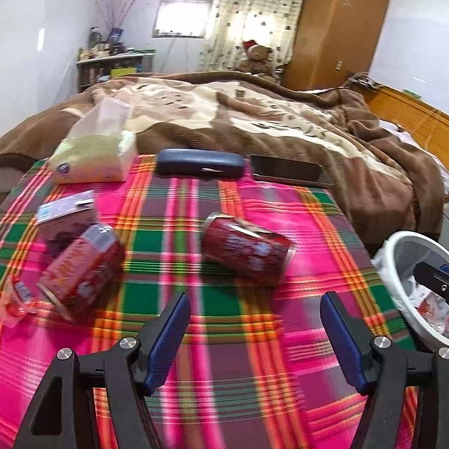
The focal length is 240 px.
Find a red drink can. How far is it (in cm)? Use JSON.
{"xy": [246, 250], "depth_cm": 20.9}
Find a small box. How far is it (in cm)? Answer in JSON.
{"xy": [66, 213], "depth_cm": 17.7}
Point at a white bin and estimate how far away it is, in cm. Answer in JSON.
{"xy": [398, 240], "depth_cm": 35.2}
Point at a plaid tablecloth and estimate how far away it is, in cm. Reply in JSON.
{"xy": [222, 348], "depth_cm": 17.9}
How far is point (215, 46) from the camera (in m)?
1.832
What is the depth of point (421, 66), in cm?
107.7
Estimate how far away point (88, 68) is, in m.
1.384
